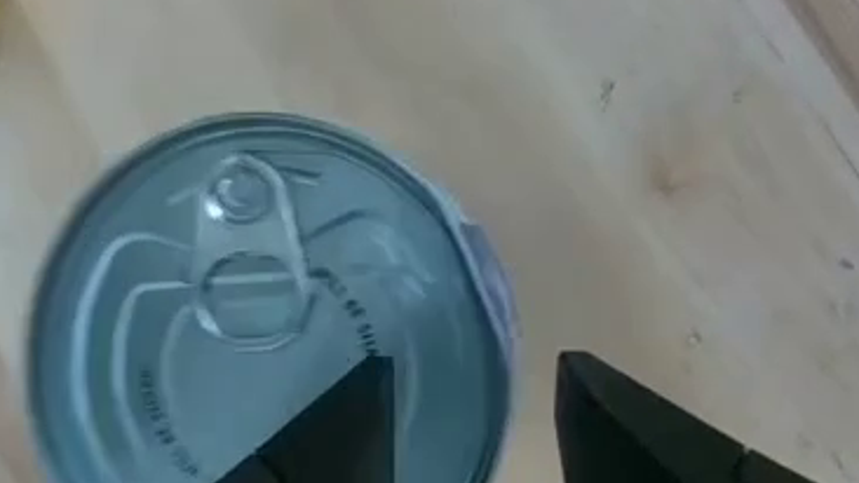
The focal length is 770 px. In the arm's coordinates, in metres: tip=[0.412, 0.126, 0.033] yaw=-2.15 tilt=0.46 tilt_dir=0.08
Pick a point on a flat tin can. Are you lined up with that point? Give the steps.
Flat tin can: at (247, 341)
Going straight down, the gripper lands at: (492, 398)
Error right in the image ~ -0.037 m
Error up in the image ~ 0.007 m
Image right, in the arm's axes = (cos(yaw), sin(yaw)) = (cos(-2.15), sin(-2.15)) = (-0.547, -0.837)
Image up, in the arm's axes = (-sin(yaw), cos(yaw)) = (0.837, -0.547)
Move = error right * image right + error up * image up = -0.037 * (-0.547, -0.837) + 0.007 * (0.837, -0.547) = (0.026, 0.027) m
Goal = tip + move = (0.412, 0.126) + (0.026, 0.027) = (0.438, 0.153) m
Length of the move = sqrt(0.026**2 + 0.027**2) = 0.037 m
Lined up (within 0.02 m)? 0.037 >= 0.02, so no
